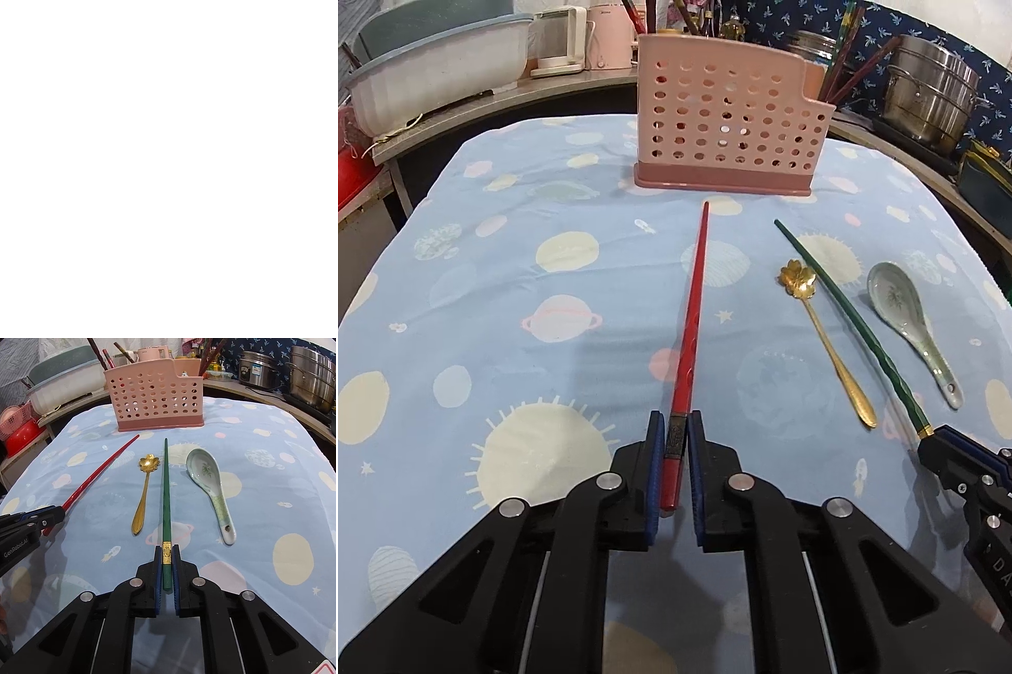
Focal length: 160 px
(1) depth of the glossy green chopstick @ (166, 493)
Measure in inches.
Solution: 6.7 inches
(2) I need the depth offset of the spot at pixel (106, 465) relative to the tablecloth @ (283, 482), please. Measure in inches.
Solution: 2.3 inches
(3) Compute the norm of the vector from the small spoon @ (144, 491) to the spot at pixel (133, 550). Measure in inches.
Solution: 3.0 inches
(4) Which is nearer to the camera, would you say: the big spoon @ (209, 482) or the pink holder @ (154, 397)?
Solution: the big spoon
